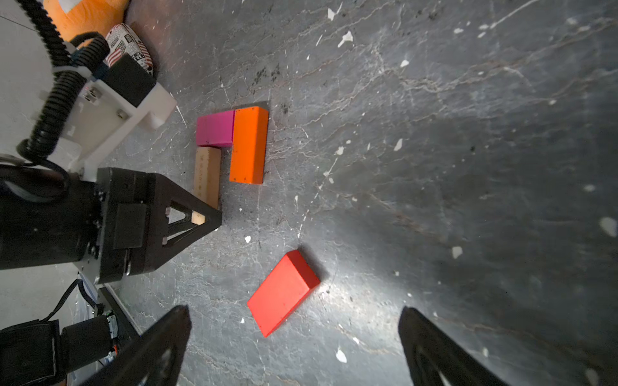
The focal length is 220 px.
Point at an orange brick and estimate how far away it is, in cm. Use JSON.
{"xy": [252, 117], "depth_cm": 18.1}
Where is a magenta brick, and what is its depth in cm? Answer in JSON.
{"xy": [215, 125], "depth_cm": 20.9}
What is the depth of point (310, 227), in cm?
16.3
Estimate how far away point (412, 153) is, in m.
0.125
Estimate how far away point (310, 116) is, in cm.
16.5
